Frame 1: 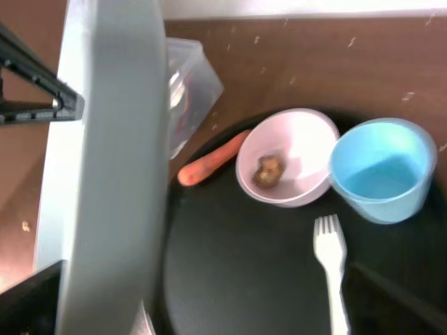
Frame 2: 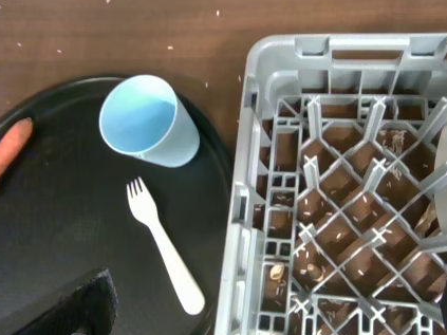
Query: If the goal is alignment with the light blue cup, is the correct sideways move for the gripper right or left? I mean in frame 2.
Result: left
